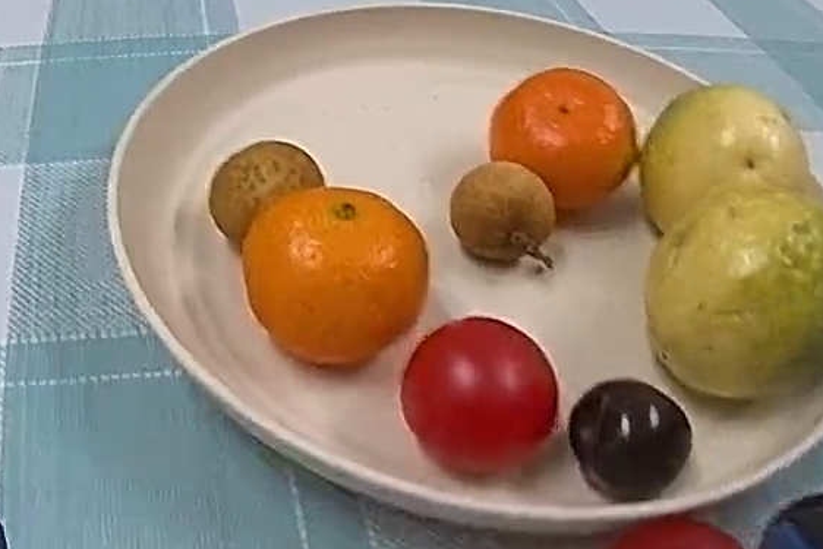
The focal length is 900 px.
**Seen from the camera, does the plate at pixel <391, 94> appear closer or farther than the red tomato at pixel <481, 391>?**
farther

**is the red tomato at pixel <481, 391> less than 1.9 centimetres across
Yes or no?**
no

**For the red tomato at pixel <481, 391> to reach the plate at pixel <391, 94>, which vertical direction in the image does it need to move?**
up

